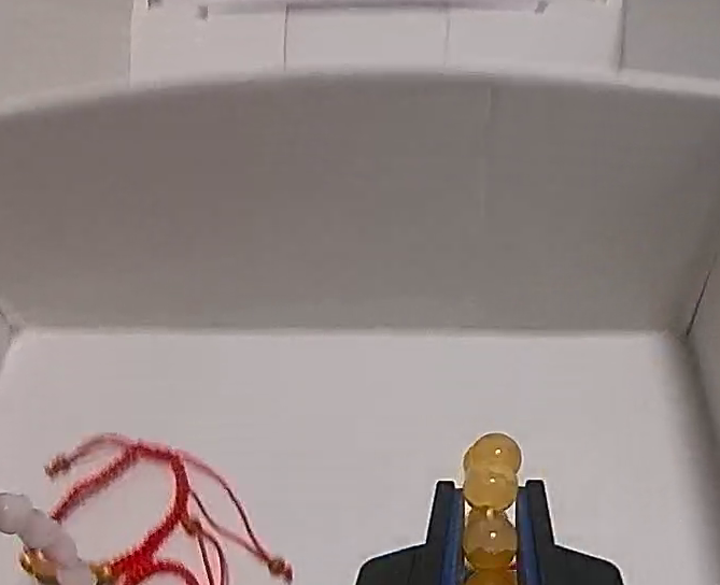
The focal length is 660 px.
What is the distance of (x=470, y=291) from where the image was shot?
0.869ft

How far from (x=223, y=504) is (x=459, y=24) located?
0.33m

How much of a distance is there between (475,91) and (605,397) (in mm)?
131

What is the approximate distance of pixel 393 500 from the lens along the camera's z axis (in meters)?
0.23

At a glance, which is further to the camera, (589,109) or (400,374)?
(400,374)

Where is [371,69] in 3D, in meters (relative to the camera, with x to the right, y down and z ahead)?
(0.002, -0.072, 0.207)

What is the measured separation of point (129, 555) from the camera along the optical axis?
0.22 metres

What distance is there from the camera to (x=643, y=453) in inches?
8.96

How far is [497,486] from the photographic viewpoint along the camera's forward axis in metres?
0.11

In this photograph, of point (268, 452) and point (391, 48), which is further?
point (391, 48)

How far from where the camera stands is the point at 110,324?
0.985ft

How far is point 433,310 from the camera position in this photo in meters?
0.27

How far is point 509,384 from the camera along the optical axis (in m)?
0.26

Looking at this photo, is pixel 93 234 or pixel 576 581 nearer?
pixel 576 581

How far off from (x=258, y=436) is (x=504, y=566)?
0.16m

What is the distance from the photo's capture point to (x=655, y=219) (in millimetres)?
228

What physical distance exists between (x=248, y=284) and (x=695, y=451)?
0.628ft

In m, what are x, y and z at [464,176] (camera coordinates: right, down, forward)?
(0.036, -0.041, 0.228)

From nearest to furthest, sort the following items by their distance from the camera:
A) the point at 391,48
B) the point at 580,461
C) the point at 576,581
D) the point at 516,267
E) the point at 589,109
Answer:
the point at 576,581 < the point at 589,109 < the point at 580,461 < the point at 516,267 < the point at 391,48

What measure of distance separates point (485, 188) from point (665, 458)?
12.2 centimetres

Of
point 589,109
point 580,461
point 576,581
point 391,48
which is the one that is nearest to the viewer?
point 576,581

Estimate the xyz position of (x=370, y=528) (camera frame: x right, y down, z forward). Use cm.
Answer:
(0.2, 8.2, 22.1)

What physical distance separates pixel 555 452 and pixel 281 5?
0.34 m
